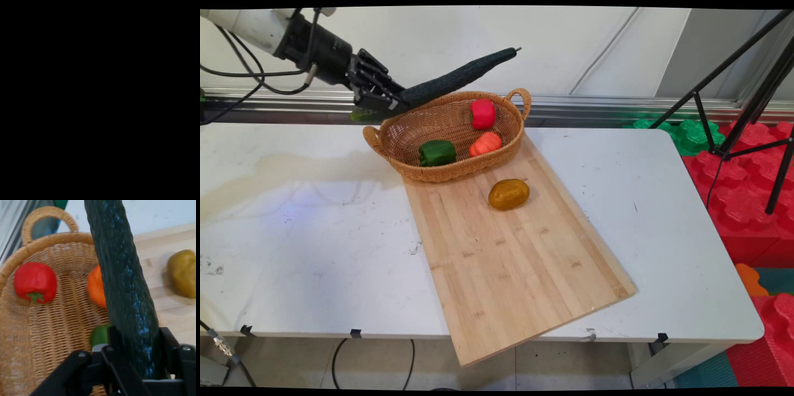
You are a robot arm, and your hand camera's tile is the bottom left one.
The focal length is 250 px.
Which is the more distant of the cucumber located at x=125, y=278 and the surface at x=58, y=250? the surface at x=58, y=250
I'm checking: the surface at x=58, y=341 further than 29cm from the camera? yes
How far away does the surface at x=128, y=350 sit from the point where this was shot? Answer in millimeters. 158mm
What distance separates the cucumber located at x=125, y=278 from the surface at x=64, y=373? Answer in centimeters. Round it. 8cm
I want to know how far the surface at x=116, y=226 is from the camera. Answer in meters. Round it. 0.18m
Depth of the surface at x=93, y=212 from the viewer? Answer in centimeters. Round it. 20cm
